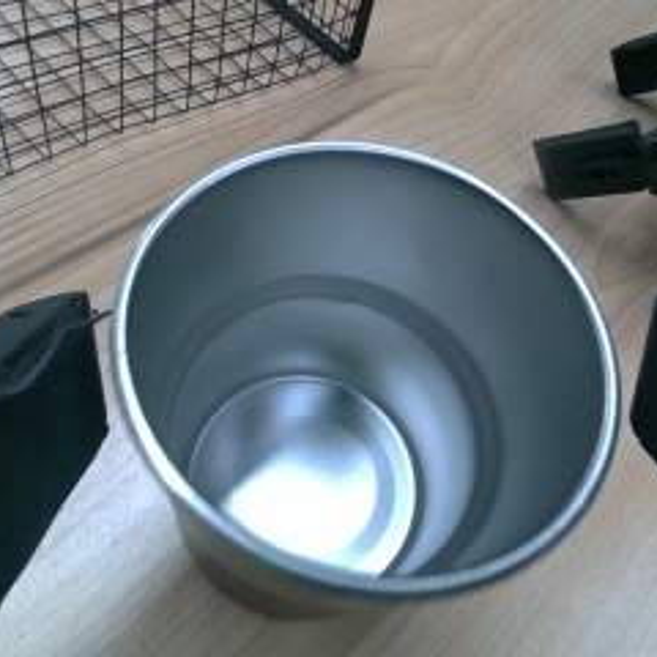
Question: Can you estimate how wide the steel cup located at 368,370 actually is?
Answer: Maybe 6.9 cm.

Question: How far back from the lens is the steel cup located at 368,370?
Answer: Somewhere near 14.7 cm.

